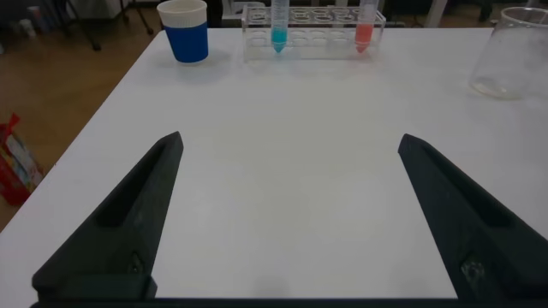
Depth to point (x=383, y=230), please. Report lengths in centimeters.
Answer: Maybe 25.3 centimeters.
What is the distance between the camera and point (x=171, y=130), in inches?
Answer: Estimated at 14.0 inches.
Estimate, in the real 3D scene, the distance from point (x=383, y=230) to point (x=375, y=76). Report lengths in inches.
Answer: The distance is about 11.5 inches.
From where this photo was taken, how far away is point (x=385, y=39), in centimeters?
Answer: The camera is 56.8 centimeters from point (x=385, y=39).
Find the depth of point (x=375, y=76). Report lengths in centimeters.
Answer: Its depth is about 45.7 centimeters.
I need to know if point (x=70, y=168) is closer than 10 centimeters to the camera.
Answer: No
